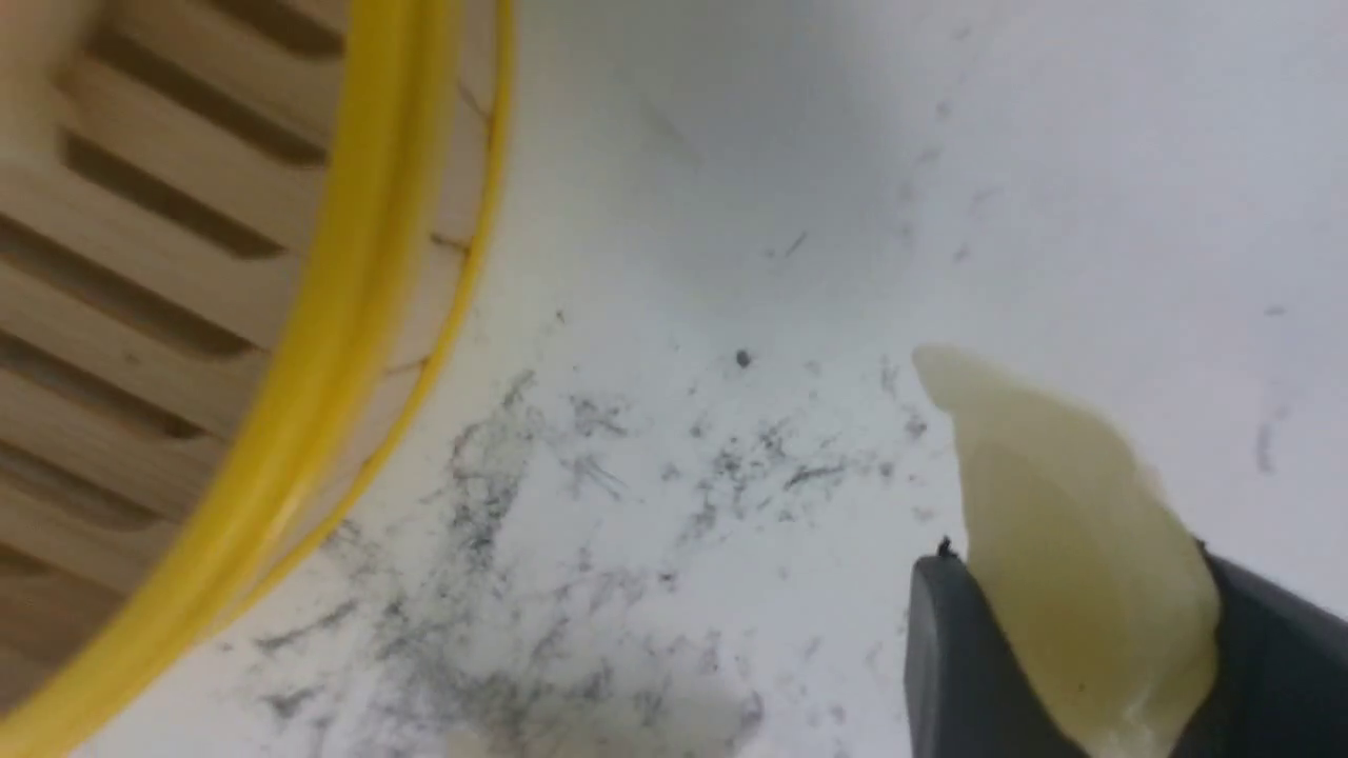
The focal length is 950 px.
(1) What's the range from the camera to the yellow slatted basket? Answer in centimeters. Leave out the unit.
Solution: 13.3
